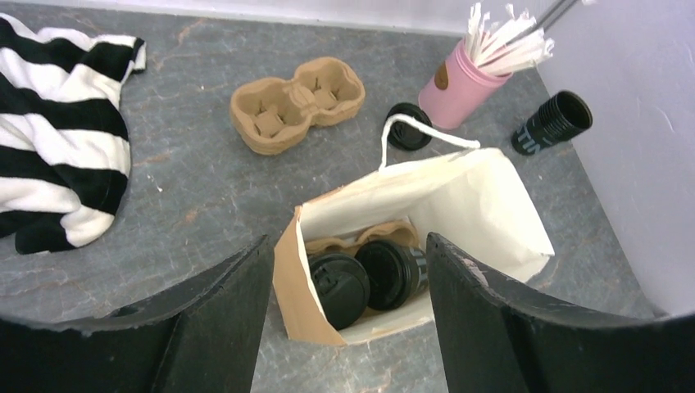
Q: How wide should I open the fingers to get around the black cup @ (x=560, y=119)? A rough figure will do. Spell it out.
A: eight centimetres
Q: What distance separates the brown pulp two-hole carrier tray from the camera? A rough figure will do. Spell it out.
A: fifty-six centimetres
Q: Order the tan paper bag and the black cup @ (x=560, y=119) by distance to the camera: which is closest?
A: the tan paper bag
